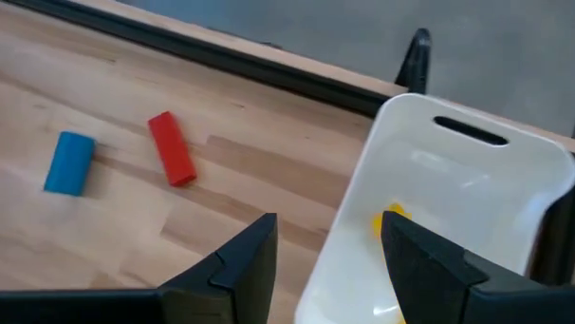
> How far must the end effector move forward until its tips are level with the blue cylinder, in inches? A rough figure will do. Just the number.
7
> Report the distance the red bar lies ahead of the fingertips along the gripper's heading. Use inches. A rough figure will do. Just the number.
8
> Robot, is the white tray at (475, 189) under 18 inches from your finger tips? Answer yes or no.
Yes.
